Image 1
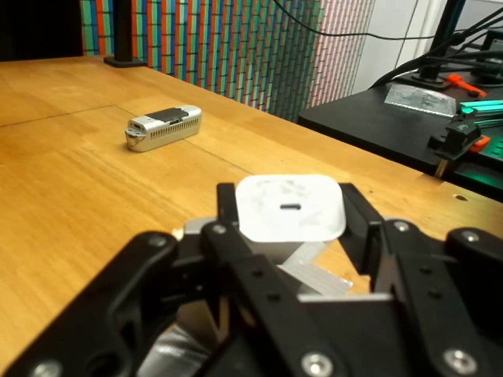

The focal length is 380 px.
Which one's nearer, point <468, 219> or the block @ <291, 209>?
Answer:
It looks like the block @ <291, 209> is nearer.
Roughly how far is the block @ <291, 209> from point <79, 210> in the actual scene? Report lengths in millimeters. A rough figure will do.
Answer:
Just about 164 millimetres.
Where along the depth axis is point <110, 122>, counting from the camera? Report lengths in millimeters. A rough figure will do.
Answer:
383 millimetres from the camera.
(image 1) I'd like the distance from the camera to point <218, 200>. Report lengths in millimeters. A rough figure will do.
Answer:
Approximately 148 millimetres.
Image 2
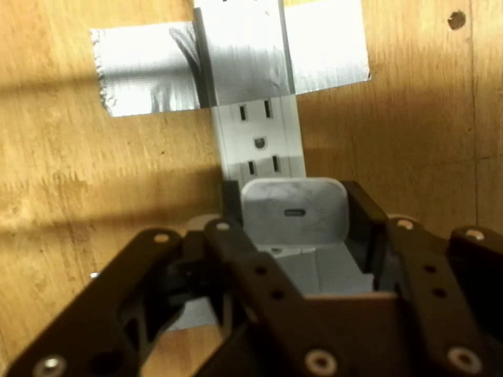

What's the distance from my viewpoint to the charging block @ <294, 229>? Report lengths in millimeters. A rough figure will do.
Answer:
154 millimetres from the camera.
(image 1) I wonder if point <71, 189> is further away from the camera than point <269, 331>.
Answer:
yes
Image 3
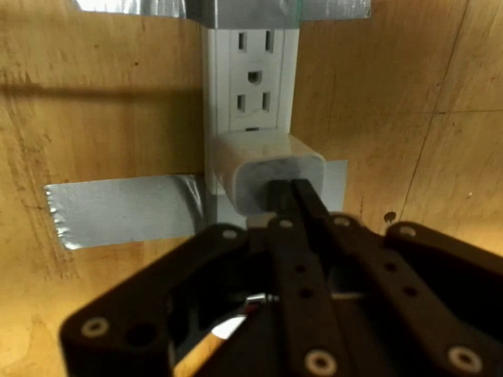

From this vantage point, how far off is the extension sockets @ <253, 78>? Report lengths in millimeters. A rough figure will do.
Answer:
It's roughly 191 millimetres from the lens.
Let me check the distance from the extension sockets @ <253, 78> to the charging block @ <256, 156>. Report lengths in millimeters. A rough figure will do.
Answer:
It's about 48 millimetres.
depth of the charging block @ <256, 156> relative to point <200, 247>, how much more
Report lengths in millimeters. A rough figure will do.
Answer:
By about 54 millimetres.
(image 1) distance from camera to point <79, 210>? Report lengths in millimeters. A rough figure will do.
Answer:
It's 247 millimetres away.
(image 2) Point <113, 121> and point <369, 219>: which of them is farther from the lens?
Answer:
That's point <113, 121>.
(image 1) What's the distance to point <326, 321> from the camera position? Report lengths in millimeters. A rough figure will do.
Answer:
Looks like 86 millimetres.
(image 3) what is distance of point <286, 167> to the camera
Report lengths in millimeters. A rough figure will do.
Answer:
Estimated at 169 millimetres.
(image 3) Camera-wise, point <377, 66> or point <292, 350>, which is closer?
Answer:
It's point <292, 350>.
